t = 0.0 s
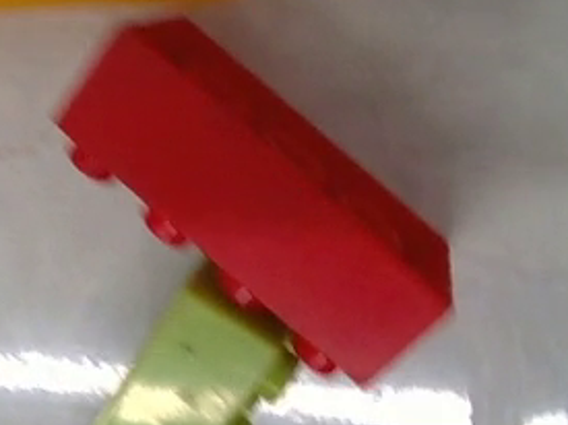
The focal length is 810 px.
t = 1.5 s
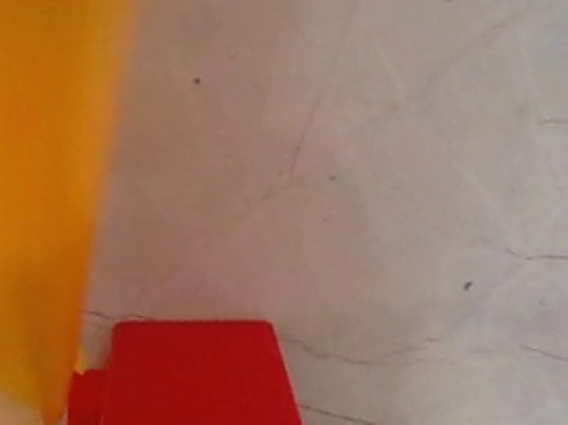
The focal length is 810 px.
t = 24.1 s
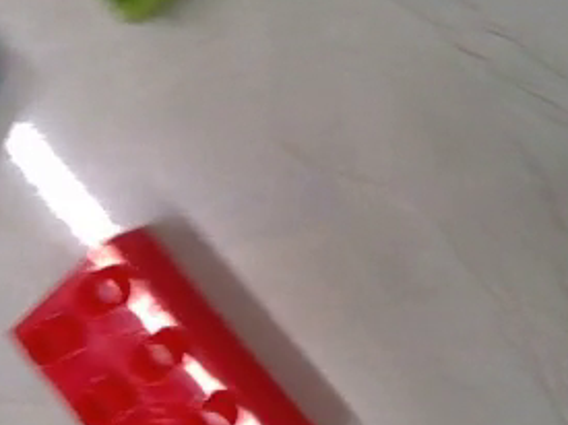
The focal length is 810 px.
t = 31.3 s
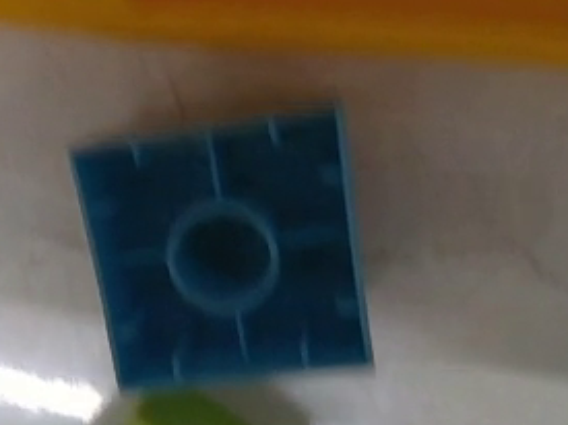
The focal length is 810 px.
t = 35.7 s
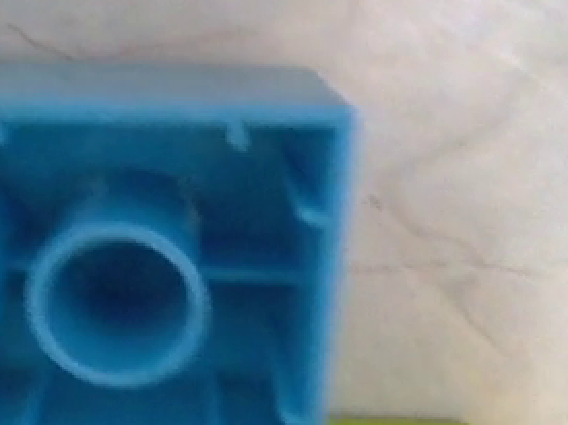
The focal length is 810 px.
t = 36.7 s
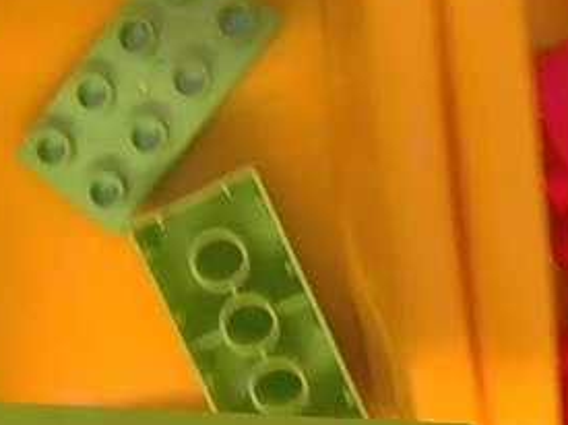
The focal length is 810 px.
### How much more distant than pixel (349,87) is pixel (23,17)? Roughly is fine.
about 34 mm

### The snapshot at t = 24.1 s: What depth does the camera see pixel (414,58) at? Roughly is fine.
about 156 mm

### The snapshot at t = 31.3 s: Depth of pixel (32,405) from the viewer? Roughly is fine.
about 126 mm

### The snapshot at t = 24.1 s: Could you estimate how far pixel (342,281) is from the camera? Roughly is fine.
about 163 mm

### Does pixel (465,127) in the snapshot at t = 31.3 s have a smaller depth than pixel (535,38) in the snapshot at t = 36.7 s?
yes

